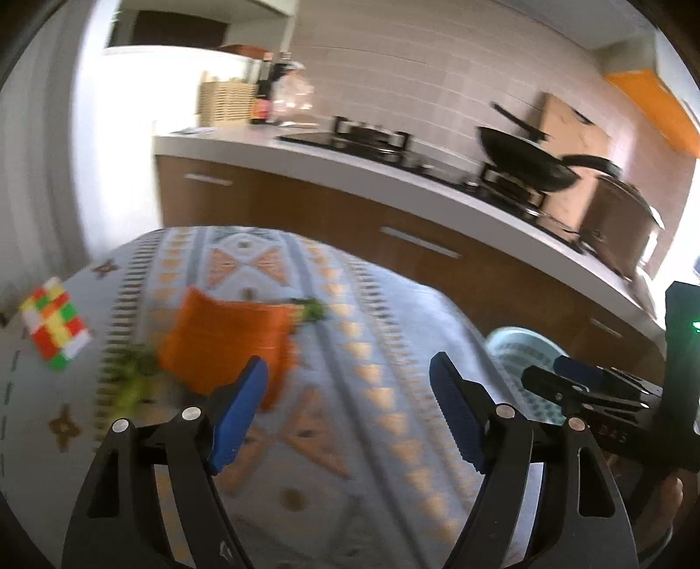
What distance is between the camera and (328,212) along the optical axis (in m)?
0.48

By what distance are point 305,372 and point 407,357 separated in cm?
10.6

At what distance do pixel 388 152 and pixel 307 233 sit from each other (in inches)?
11.16

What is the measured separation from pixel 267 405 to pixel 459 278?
40.9cm

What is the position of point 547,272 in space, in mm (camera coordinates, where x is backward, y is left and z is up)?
(-395, -357, 32)

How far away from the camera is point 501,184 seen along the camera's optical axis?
599 mm

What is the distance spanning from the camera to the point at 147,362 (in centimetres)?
16.6

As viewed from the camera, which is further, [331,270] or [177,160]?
[177,160]

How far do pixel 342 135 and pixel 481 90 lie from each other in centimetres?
55.8

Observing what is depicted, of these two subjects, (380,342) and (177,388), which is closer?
(177,388)

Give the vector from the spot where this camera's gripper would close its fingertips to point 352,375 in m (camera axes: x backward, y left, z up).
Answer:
(-0.103, -0.002, -0.042)

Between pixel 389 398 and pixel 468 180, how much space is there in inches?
18.14

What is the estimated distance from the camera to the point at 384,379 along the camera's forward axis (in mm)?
238

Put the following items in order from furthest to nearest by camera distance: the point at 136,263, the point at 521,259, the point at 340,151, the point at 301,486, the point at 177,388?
the point at 340,151, the point at 521,259, the point at 136,263, the point at 177,388, the point at 301,486

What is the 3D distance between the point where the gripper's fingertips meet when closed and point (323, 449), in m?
0.10

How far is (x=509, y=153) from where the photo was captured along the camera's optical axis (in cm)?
48.6

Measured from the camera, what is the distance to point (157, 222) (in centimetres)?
61.3

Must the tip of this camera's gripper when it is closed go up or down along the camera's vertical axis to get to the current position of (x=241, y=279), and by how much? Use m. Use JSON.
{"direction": "up", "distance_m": 0.046}

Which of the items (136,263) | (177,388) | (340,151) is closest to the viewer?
(177,388)

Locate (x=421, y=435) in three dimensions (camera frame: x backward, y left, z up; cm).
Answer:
(-20.0, -5.9, -12.3)

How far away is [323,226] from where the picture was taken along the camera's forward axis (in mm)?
501

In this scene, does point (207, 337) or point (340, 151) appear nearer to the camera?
point (207, 337)

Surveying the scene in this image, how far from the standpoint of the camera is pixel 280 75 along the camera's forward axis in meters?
0.69

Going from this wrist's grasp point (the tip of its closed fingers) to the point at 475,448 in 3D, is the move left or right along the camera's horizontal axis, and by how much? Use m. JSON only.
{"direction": "right", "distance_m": 0.038}

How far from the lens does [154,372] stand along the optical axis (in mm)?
173

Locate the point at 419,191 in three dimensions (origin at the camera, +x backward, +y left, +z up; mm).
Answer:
(-402, -110, 159)

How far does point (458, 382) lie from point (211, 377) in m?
0.17
